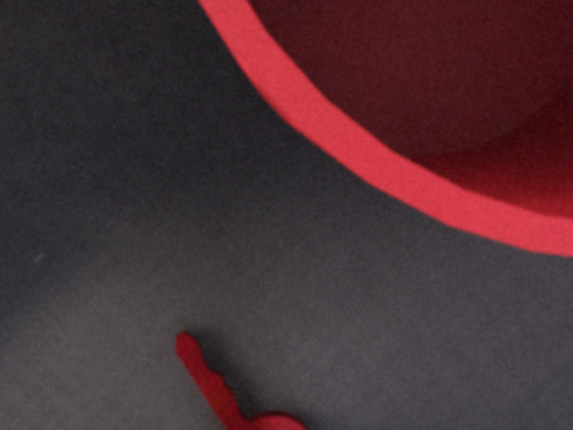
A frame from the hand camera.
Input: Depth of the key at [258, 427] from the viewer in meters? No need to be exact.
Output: 0.15 m
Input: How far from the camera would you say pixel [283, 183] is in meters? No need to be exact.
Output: 0.15 m
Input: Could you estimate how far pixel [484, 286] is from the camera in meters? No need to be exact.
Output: 0.15 m
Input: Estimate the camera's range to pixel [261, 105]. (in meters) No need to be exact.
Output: 0.15 m
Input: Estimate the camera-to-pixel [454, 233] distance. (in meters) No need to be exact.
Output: 0.15 m
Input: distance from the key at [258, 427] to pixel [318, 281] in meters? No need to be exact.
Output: 0.04 m
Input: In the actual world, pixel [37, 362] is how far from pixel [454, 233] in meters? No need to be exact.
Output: 0.10 m
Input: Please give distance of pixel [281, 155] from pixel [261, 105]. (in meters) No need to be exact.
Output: 0.01 m
